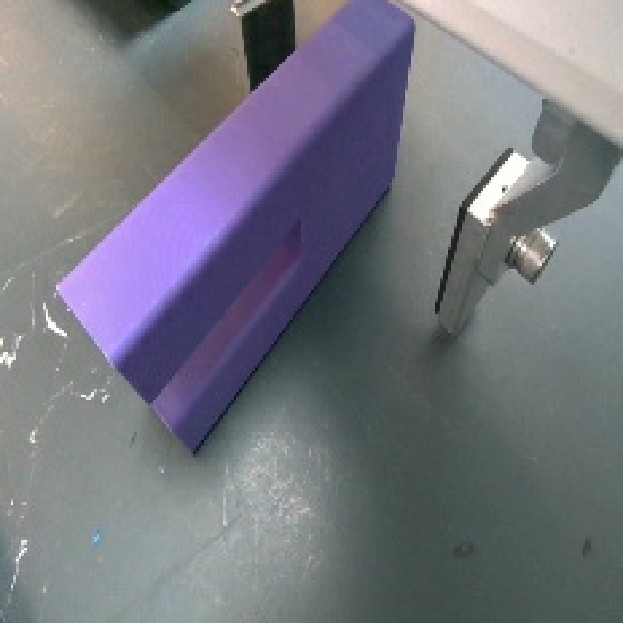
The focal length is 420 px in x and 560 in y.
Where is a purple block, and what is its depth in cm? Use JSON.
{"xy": [186, 296], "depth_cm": 8.5}
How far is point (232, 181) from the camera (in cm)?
9.2
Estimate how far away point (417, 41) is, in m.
0.193
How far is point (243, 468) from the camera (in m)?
0.119
